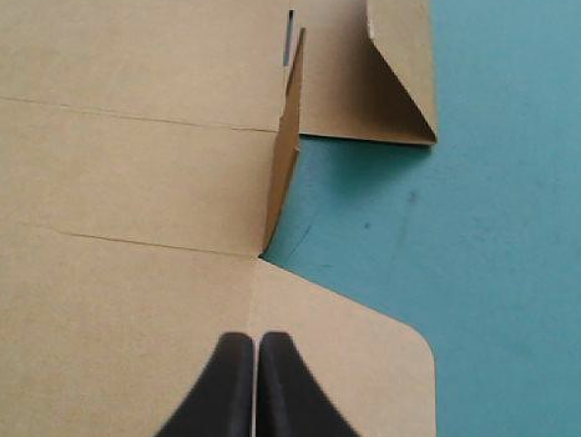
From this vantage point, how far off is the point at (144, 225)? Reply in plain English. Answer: The z-distance from the camera to the point at (144, 225) is 35.9 centimetres.
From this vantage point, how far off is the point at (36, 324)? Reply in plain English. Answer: The z-distance from the camera to the point at (36, 324) is 32.2 centimetres.
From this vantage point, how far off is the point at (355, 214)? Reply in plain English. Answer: The z-distance from the camera to the point at (355, 214) is 37.6 centimetres.
